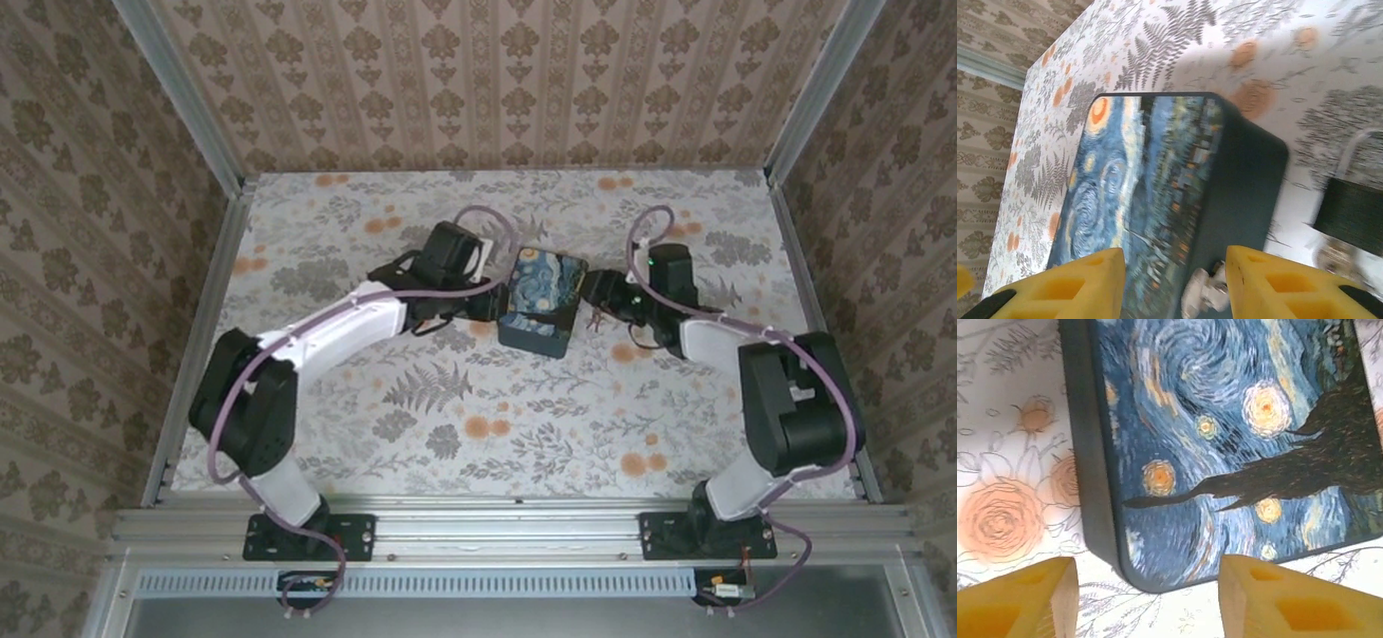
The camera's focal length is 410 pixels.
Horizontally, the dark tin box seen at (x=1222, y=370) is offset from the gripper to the right.
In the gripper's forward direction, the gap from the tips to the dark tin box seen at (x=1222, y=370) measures 9 centimeters.
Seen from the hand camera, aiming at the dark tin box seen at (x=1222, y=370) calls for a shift up.
